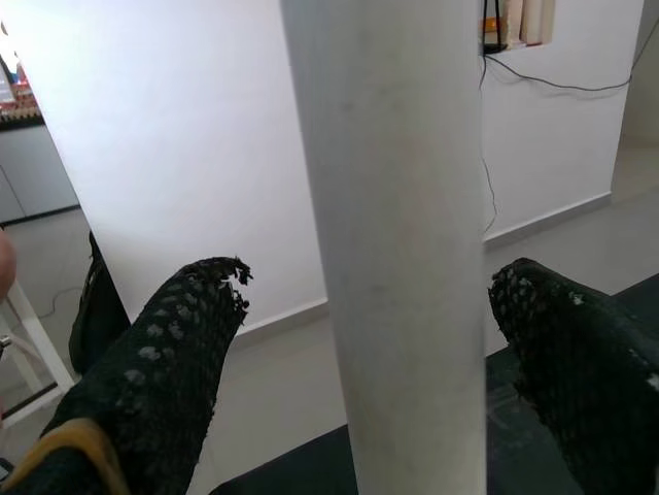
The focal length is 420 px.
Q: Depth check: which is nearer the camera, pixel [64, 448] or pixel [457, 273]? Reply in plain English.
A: The closer one is pixel [64, 448].
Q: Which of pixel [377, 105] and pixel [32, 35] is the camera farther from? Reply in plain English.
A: Pixel [32, 35], by depth.
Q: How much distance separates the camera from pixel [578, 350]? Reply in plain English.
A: That's 7.0 centimeters.
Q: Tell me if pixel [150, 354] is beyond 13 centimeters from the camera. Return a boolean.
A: False
